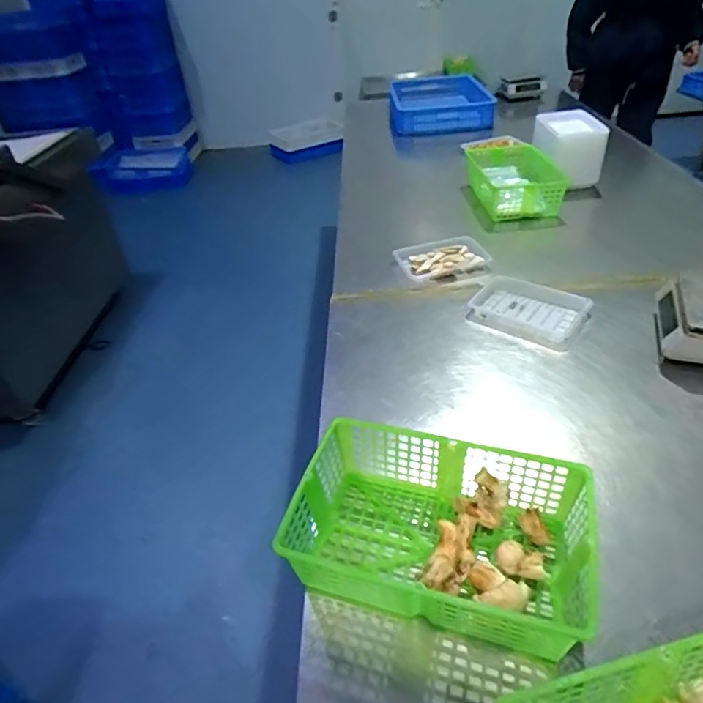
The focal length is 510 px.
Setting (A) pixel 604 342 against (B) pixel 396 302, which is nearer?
(A) pixel 604 342

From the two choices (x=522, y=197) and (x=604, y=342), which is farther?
(x=522, y=197)

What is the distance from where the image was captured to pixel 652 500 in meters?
0.694

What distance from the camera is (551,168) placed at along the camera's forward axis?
55.18 inches

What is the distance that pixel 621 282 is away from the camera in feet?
3.627

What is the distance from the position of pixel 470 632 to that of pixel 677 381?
0.572 m

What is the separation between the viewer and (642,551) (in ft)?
2.118

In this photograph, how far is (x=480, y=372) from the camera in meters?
0.928

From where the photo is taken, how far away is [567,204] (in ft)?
5.070

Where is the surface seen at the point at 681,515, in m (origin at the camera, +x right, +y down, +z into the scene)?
(0.441, 0.219, 0.678)

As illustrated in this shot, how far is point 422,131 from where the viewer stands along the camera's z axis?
209.5 cm

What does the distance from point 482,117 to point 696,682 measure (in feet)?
6.601

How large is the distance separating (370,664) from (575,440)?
0.445 metres

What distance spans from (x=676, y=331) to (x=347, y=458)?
602mm

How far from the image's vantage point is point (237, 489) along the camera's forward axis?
201.8 centimetres

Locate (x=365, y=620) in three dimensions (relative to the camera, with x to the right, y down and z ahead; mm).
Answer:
(16, 318, 598)

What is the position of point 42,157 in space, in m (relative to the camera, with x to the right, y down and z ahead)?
(-1.074, -0.675, 1.761)

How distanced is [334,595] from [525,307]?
69.5 centimetres

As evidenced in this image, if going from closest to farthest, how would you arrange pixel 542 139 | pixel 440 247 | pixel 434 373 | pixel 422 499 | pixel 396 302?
pixel 422 499, pixel 434 373, pixel 396 302, pixel 440 247, pixel 542 139

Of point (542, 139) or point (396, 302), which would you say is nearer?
point (396, 302)

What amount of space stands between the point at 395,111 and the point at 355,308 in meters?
1.392

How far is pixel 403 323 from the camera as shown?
3.434ft

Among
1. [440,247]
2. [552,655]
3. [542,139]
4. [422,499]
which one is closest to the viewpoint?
[552,655]
